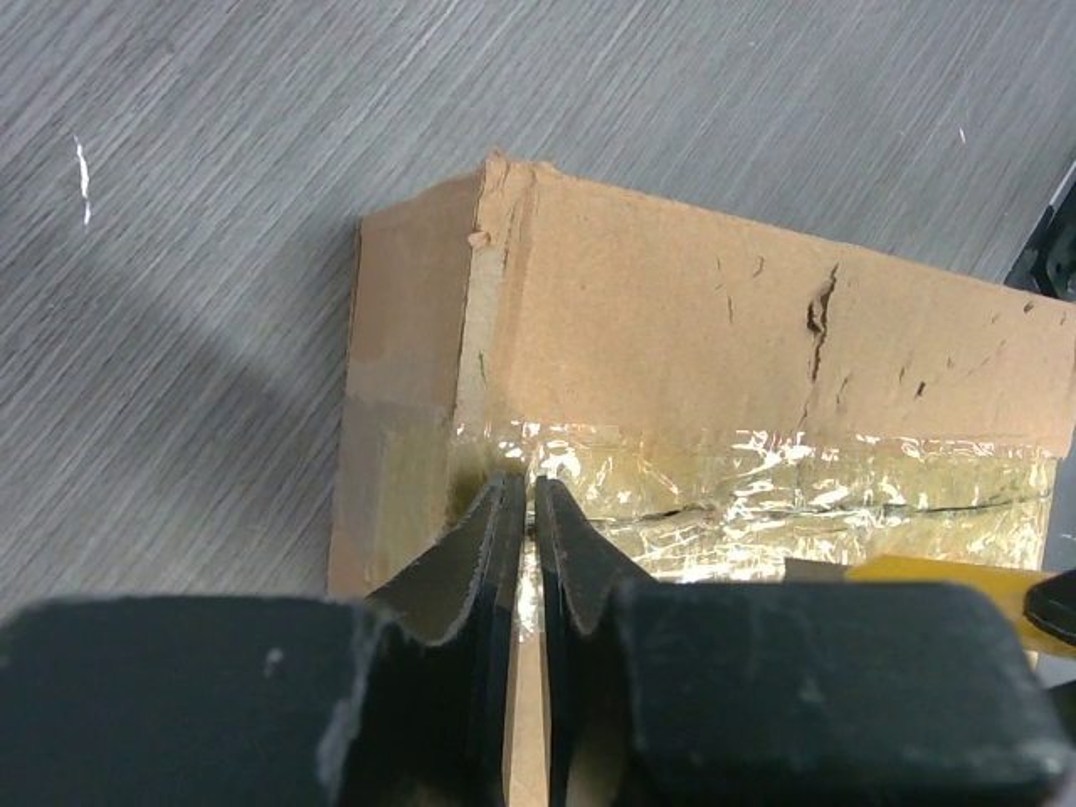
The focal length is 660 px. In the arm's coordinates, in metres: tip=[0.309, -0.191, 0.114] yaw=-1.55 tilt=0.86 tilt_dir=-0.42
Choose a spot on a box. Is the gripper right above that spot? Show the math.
Box: pixel (528, 295)
Spot straight below the gripper: (403, 425)
Offset right in the picture ≈ 0.000 m
Offset up in the picture ≈ 0.043 m
Picture right, in the arm's axes = (cos(yaw), sin(yaw)) = (cos(-1.55), sin(-1.55)) = (0.021, -1.000)
Picture up, in the arm's axes = (-sin(yaw), cos(yaw)) = (1.000, 0.021)
Move = offset right × picture right + offset up × picture up = 0.000 × (0.021, -1.000) + 0.043 × (1.000, 0.021) = (0.043, 0.001) m
New position = tip + move = (0.309, -0.191) + (0.043, 0.001) = (0.352, -0.190) m
Length of the move = √(0.043² + 0.001²) = 0.043 m
Lined up (within 0.02 m)? 0.043 ≥ 0.02, so no
